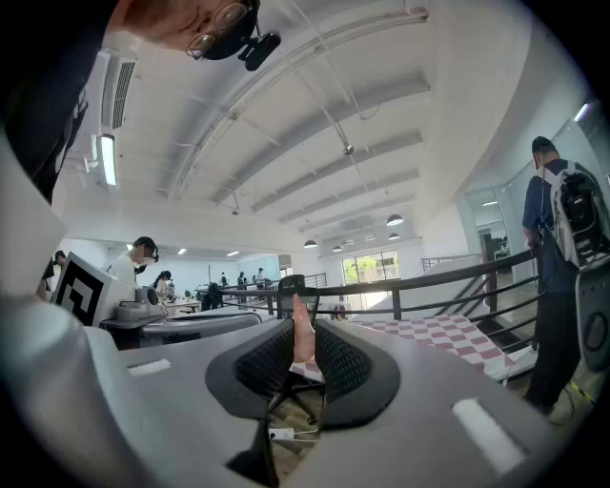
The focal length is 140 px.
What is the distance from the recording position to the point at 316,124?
6.889 feet

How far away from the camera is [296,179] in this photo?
12.736 feet

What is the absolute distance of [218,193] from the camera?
3.544 m

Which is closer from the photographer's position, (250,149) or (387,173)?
(250,149)

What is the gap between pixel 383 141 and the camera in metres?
2.694

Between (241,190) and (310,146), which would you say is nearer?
(310,146)

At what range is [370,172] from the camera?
3.650m

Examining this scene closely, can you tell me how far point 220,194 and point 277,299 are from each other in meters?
3.688

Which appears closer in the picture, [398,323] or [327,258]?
[398,323]

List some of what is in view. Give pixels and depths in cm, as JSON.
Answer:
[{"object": "shrimp", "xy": [303, 333], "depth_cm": 9.9}]

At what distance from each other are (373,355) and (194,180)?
4.169m

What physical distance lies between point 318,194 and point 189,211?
4.033 m

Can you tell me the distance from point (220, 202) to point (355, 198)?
14.234 feet

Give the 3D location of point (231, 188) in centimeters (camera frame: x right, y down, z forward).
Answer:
(-195.8, -156.1, 339.0)

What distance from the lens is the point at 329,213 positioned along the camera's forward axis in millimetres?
5715

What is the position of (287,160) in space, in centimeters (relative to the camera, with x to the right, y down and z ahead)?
(-42.4, -202.6, 304.5)

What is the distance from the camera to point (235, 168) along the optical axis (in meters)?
2.879

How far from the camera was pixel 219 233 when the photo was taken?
13.147 ft
